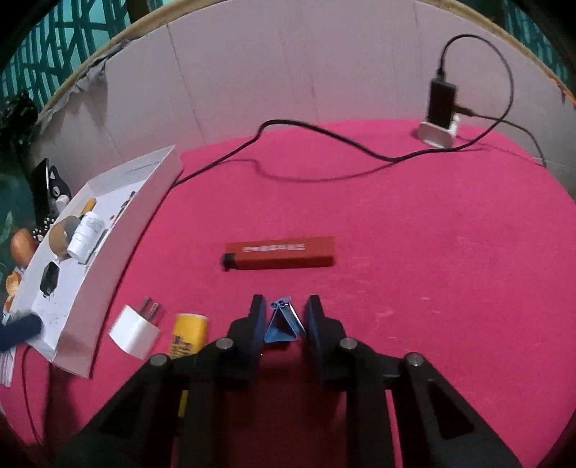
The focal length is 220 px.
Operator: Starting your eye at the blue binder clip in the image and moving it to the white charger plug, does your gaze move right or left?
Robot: left
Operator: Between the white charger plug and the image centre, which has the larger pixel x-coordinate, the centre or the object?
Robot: the centre
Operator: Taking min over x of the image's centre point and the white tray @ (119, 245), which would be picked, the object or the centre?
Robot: the object
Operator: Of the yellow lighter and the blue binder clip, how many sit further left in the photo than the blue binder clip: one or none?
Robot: one
